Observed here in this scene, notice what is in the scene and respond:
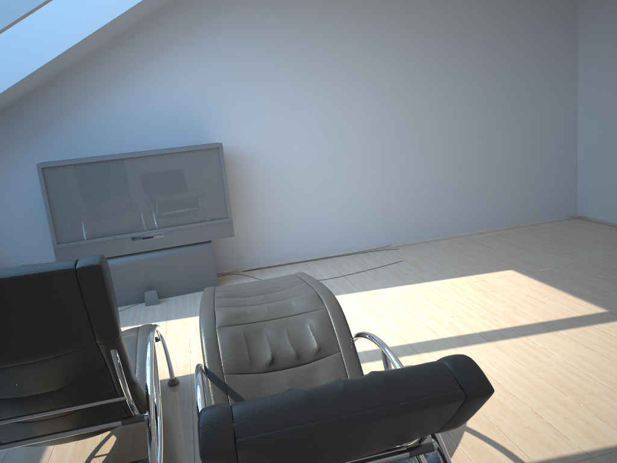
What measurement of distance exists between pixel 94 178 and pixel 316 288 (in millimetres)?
3025

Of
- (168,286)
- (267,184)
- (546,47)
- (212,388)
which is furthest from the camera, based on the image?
(546,47)

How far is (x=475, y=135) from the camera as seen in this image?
20.8 ft

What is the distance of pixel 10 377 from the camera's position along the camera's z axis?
6.03 feet

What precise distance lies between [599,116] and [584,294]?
9.65 ft

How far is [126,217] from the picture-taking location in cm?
512

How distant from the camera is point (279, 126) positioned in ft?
19.0

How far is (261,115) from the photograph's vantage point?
571cm

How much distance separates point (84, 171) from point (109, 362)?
3388mm

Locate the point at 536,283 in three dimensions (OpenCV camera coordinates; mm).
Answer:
(1990, 455, 4663)

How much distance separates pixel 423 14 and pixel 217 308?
458 centimetres

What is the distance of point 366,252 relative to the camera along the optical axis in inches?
245

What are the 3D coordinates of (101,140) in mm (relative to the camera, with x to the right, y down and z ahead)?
(-2088, -921, 5392)

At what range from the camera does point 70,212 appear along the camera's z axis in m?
4.96

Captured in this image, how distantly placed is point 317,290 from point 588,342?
194 centimetres

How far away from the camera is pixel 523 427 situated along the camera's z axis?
2670 mm

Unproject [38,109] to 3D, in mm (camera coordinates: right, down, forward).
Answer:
(-2634, -1189, 5209)

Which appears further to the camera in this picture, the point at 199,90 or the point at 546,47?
the point at 546,47

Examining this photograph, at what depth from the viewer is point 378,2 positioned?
227 inches

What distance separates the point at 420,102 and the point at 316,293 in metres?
3.94

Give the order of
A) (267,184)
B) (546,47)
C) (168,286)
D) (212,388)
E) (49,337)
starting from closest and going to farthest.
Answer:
(49,337) → (212,388) → (168,286) → (267,184) → (546,47)

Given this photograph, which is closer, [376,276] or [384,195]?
[376,276]

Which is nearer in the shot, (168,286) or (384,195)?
(168,286)
